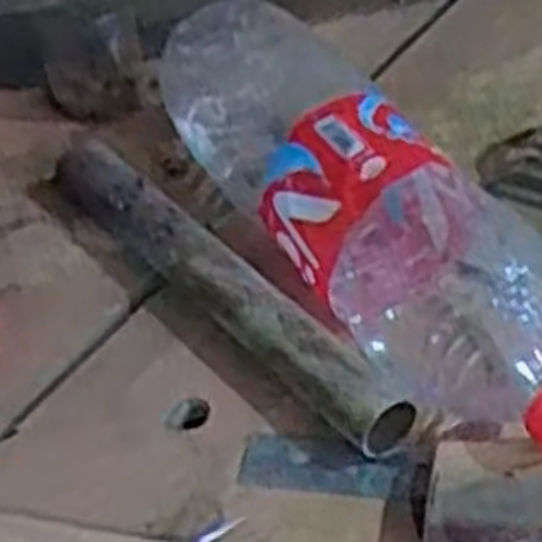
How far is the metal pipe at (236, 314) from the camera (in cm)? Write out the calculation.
Opposite edges: (65, 149), (403, 444)
Real size ≈ 21.3 cm
Size in the image = √((403 - 65)² + (444 - 149)²) = 449 px
Focal length ≈ 1180 px
Distance = focal length × real size / size in the image = 1180 × 21.3 / 449 = 56.0 cm
